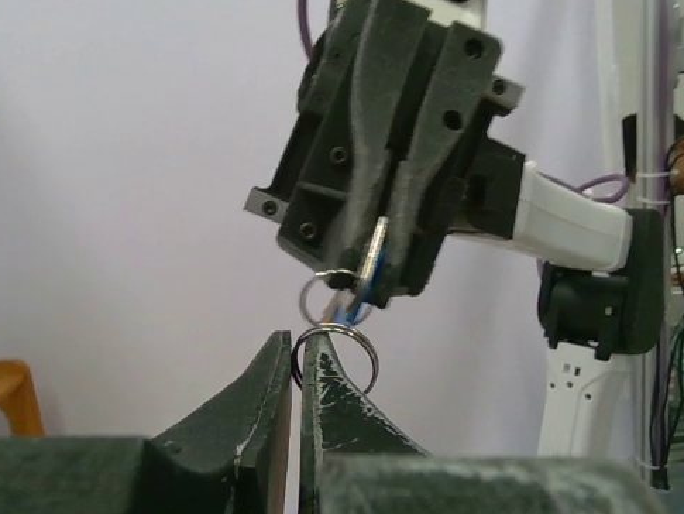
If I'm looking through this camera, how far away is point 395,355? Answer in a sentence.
The depth is 31.2 in.

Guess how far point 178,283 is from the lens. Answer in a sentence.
The depth is 29.6 in.

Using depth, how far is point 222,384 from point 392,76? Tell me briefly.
Estimated: 26.3 in.

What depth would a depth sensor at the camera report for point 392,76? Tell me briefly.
7.4 in, roughly.

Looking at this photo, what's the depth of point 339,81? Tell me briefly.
8.2 in or so.

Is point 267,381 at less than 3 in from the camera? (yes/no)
no

